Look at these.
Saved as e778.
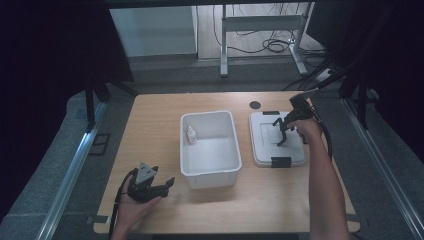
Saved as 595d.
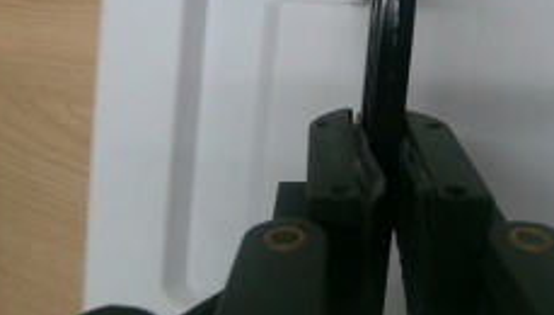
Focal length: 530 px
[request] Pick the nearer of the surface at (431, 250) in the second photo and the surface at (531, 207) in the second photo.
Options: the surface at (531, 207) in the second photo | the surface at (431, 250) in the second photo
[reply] the surface at (431, 250) in the second photo
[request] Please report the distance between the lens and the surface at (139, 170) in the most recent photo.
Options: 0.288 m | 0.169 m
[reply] 0.169 m
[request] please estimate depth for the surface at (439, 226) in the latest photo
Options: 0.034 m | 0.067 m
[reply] 0.067 m
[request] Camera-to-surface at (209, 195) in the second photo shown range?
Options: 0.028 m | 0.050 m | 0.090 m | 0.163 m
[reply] 0.163 m
